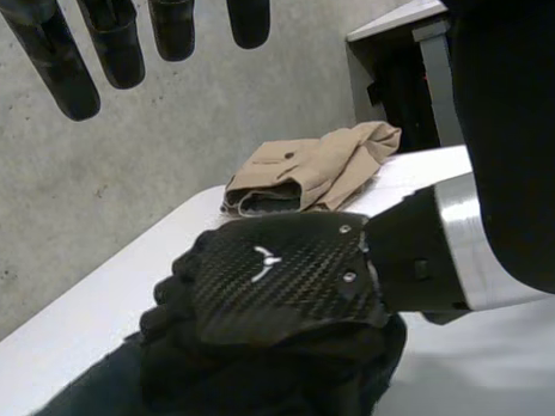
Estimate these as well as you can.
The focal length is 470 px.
Okay, the spot at x=50, y=288 versus the spot at x=464, y=374: which one's closer to the camera?

Looks like the spot at x=464, y=374.

Please tell me whether the spot at x=147, y=242 or the spot at x=209, y=244 is farther from the camera.

The spot at x=147, y=242 is further away.

What's the distance between the spot at x=209, y=244 and the spot at x=147, y=242 in centimeters?

Somewhere around 58.4 cm.

Which lies at the greater depth: the spot at x=323, y=104 or the spot at x=352, y=129?

The spot at x=323, y=104 is further away.

